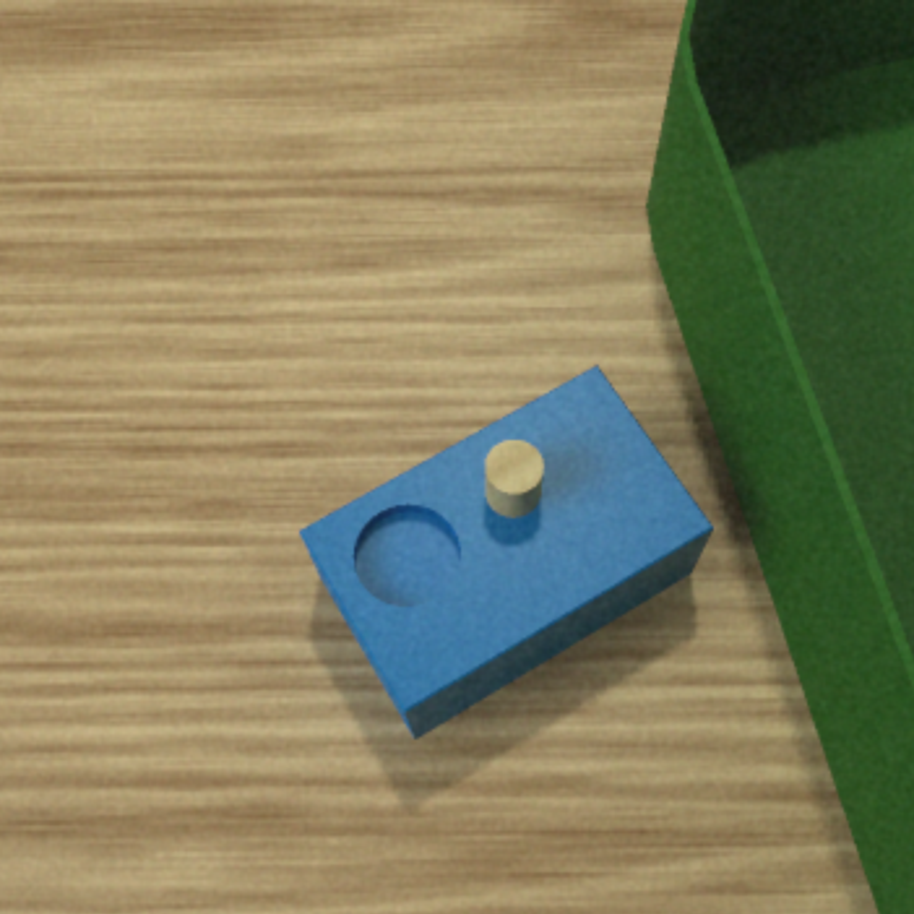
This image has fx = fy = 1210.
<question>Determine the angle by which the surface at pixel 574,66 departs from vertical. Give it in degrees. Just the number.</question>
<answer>90</answer>
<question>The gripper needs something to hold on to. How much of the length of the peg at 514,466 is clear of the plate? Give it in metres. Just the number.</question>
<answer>0.014</answer>
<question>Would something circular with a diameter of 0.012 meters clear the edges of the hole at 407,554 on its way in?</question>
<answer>yes</answer>
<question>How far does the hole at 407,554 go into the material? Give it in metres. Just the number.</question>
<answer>0.005</answer>
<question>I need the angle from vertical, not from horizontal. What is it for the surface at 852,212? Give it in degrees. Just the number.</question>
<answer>90</answer>
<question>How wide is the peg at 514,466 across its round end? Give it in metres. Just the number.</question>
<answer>0.012</answer>
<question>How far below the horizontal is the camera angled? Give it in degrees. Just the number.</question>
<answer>67</answer>
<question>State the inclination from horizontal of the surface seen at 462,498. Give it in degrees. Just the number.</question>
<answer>0</answer>
